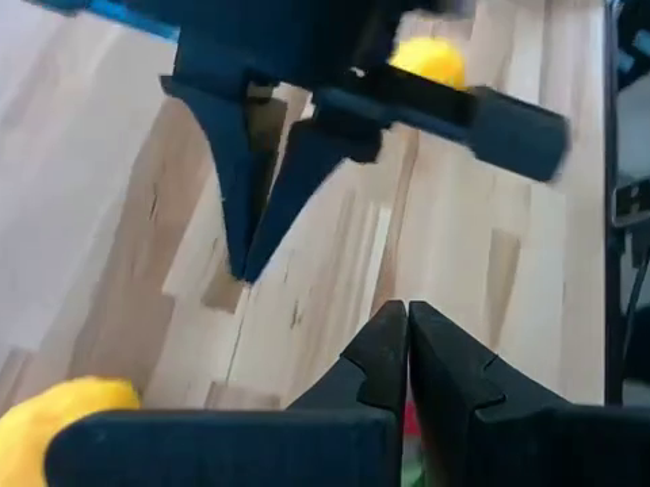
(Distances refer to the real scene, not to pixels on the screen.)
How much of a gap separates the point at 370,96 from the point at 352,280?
187mm

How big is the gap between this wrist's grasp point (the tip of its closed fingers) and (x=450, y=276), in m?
0.241

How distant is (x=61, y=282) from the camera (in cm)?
25.4

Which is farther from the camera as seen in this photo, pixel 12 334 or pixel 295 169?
pixel 12 334

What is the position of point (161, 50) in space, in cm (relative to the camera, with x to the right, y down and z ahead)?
(-11.1, -13.2, 31.2)

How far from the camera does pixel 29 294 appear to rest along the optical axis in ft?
0.813

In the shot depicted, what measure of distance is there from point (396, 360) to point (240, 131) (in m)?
0.100

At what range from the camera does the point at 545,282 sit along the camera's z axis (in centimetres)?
36.4

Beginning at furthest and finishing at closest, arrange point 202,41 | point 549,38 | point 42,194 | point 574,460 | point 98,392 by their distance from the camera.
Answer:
point 549,38 > point 42,194 > point 98,392 > point 202,41 > point 574,460

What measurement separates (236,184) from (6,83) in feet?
0.681

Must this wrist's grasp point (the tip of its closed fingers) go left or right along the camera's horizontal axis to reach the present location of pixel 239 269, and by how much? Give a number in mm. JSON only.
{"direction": "left", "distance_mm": 54}

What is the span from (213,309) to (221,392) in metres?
0.050

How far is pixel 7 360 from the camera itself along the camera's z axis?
0.776 ft

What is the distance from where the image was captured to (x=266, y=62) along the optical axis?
13.2 cm

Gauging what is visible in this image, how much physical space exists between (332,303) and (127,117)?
17.8 cm

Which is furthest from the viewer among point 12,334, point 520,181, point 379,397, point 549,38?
point 549,38

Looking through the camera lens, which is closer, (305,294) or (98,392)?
(98,392)

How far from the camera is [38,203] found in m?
0.262

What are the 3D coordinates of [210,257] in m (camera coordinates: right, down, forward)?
(-0.070, 0.009, 0.283)

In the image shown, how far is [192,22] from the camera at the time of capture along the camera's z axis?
0.424 feet

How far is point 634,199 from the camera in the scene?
386 millimetres

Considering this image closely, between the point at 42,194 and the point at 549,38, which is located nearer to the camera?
the point at 42,194

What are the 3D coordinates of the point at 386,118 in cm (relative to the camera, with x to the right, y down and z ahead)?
(2.0, -4.0, 13.8)

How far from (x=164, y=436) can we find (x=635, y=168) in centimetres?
215.8

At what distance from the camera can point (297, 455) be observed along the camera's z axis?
1.36 inches

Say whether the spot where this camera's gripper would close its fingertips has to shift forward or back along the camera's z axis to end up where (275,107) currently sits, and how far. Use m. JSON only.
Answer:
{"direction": "forward", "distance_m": 0.058}

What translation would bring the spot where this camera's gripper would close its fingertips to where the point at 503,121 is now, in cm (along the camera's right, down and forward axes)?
(3.0, -5.5, 1.5)
